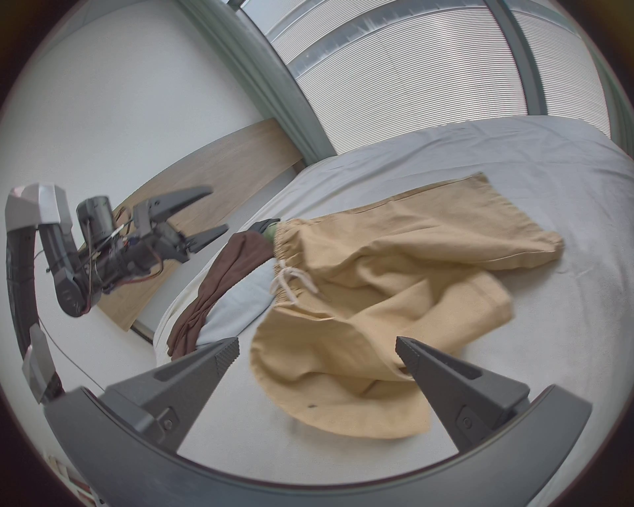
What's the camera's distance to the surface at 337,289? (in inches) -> around 8.9 inches
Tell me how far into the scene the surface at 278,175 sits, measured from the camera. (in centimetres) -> around 105.1 centimetres
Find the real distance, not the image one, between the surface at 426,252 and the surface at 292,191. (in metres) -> around 0.780 metres
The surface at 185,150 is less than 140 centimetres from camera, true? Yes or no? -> yes
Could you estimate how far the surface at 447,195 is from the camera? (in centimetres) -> around 25.5 centimetres
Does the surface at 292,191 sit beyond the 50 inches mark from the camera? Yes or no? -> no
